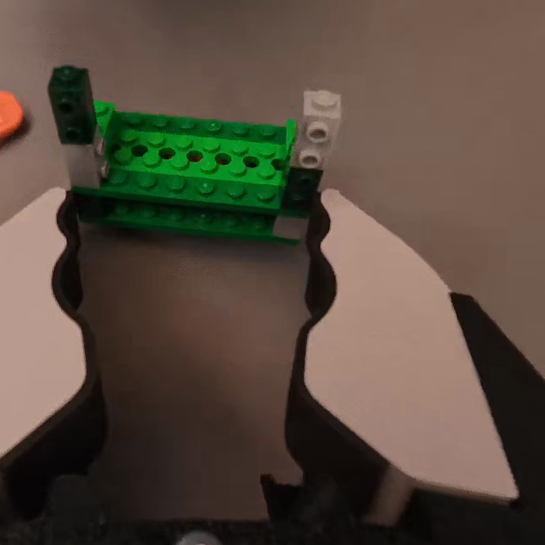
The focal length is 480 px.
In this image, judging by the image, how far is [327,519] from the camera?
61 millimetres

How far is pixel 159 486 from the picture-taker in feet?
0.436

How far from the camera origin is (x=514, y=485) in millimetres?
69

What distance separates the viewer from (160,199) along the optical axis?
0.411 feet

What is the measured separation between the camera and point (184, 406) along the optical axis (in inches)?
5.51

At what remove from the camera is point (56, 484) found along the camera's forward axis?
0.191 feet

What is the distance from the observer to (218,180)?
0.128 metres

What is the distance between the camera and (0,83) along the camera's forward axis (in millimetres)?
146

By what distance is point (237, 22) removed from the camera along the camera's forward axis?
0.181 metres
